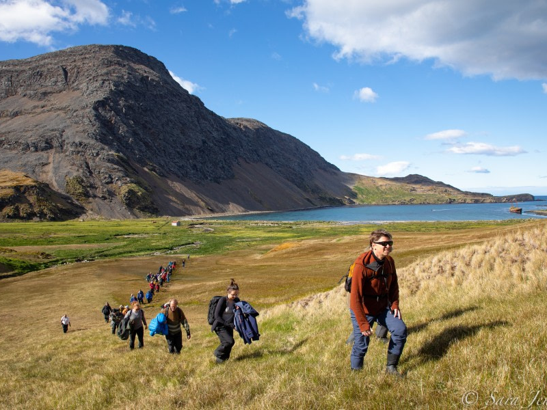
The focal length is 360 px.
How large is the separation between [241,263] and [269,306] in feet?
101

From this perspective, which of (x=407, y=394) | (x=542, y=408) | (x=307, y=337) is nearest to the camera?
(x=542, y=408)

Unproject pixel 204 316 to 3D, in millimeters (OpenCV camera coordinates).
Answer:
(-4811, 7824, 25250)

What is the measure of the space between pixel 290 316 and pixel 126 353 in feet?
22.1

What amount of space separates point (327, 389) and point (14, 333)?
25.3 metres

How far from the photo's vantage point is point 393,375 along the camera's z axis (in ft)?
19.5

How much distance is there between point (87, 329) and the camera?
23627 mm

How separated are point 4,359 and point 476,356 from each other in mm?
18101

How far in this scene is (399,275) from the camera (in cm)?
1981

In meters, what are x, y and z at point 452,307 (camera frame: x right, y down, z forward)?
(5.22, 3.02, 10.38)

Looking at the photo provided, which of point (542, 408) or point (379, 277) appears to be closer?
point (542, 408)

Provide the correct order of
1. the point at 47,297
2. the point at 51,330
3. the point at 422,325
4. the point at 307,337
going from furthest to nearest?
the point at 47,297 > the point at 51,330 > the point at 307,337 > the point at 422,325

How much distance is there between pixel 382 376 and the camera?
19.3 feet

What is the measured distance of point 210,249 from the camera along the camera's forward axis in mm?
74102

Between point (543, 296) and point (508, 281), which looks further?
point (508, 281)

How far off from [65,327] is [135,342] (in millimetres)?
9774

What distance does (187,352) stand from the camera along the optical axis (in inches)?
461

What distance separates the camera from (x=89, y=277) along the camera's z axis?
149 ft

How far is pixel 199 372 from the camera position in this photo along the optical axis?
8.57 meters

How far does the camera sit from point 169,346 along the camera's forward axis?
12049mm

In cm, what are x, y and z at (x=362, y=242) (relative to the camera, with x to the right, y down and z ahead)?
(1477, 623, 5909)

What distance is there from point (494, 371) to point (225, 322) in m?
6.34

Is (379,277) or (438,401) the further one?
(379,277)
